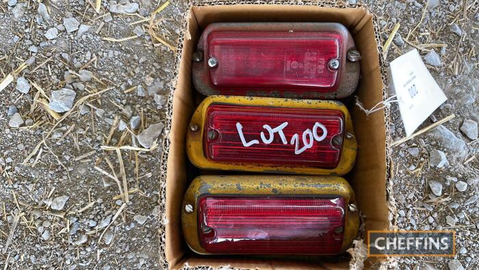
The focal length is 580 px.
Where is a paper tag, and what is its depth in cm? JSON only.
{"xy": [415, 90], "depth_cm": 59.3}
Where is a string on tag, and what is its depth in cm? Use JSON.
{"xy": [376, 105], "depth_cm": 52.0}
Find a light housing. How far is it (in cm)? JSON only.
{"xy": [269, 215], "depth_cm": 49.9}
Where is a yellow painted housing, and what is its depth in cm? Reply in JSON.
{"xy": [265, 190], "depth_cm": 51.5}
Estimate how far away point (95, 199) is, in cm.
63.8
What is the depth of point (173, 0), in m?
0.682
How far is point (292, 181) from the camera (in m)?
0.523
